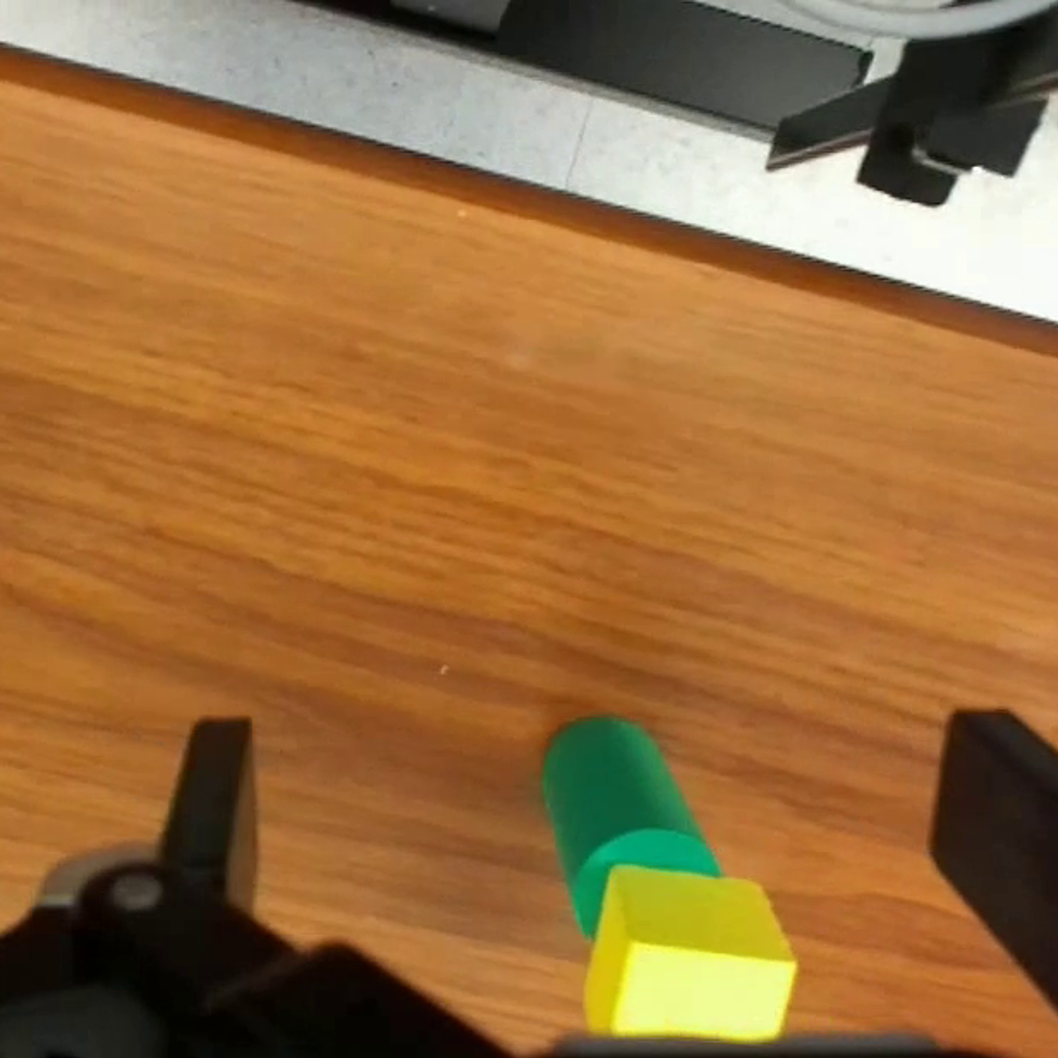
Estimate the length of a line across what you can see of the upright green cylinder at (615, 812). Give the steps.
Real size ≈ 2.9 cm
Endpoints: (555, 842), (676, 783)
Apparent size = √((676 - 555)² + (842 - 783)²) = 135 px
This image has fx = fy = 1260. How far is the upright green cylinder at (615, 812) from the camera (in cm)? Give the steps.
Distance from the camera = focal length × real size / apparent size = 1260 × 2.9 / 135 = 27.1 cm
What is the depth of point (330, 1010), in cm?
9.1
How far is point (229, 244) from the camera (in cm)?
27.8
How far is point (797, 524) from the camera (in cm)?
29.4
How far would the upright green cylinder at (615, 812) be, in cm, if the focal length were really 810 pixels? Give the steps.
Distance from the camera = focal length × real size / apparent size = 810 × 2.9 / 135 = 17.4 cm
